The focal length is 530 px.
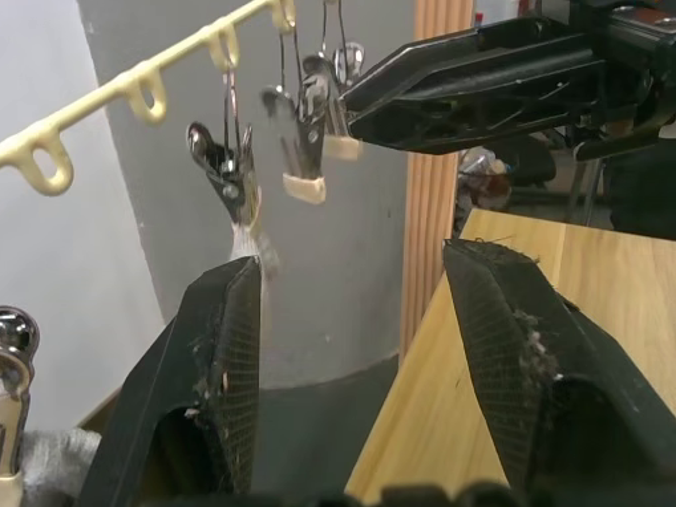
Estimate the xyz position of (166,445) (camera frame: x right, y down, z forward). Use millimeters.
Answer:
(-21, 23, 64)

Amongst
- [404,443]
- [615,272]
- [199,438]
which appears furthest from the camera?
[615,272]

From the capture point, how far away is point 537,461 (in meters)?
0.071

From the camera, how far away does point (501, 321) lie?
78 mm

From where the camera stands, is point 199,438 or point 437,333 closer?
point 199,438

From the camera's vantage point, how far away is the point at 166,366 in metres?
0.069

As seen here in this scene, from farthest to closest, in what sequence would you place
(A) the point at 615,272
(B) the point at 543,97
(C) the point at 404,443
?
(A) the point at 615,272, (C) the point at 404,443, (B) the point at 543,97

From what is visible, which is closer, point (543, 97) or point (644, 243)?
point (543, 97)

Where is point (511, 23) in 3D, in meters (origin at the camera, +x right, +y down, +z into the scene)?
(0.054, -0.071, 0.161)

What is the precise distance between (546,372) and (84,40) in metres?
0.965

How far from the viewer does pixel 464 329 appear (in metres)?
0.098

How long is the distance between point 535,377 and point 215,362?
4.1cm

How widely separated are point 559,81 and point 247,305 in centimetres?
10.7

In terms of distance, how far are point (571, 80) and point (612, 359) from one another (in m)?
0.098

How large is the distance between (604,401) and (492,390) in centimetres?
1.9

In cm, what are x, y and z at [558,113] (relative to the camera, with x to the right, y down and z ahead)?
(6.2, -3.9, 14.8)

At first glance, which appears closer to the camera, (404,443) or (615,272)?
(404,443)

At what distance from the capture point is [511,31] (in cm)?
16.1

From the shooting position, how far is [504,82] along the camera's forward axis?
140mm

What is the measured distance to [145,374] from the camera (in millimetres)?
69

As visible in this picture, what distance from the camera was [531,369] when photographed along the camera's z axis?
0.225ft

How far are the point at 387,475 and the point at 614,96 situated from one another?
24.2cm

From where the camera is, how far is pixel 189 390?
66 millimetres
